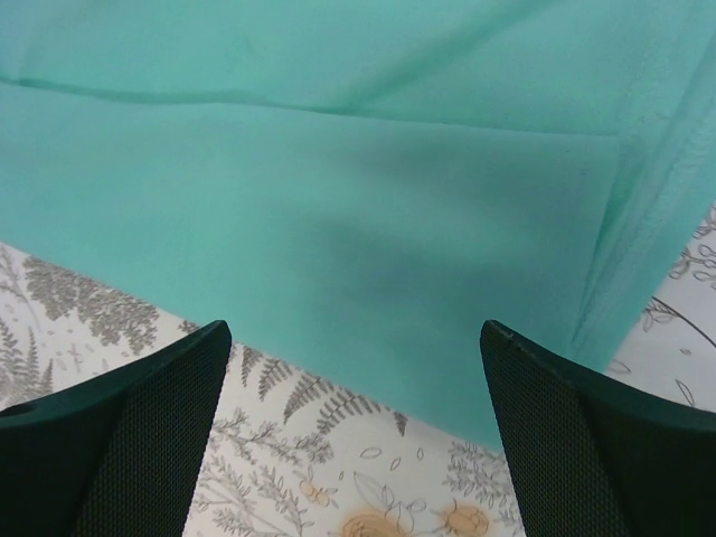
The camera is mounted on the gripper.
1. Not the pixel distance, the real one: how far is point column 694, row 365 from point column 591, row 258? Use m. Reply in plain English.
Around 0.05 meters.
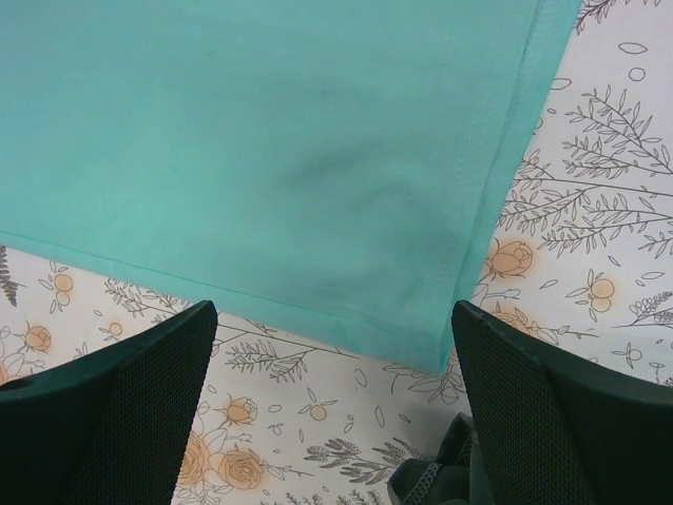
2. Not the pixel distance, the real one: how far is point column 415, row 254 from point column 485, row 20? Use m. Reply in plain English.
Around 0.11 meters.
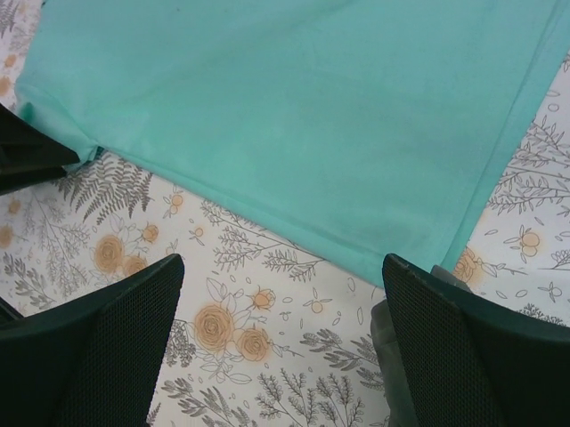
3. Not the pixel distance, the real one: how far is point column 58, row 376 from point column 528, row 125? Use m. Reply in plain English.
Around 0.30 meters.
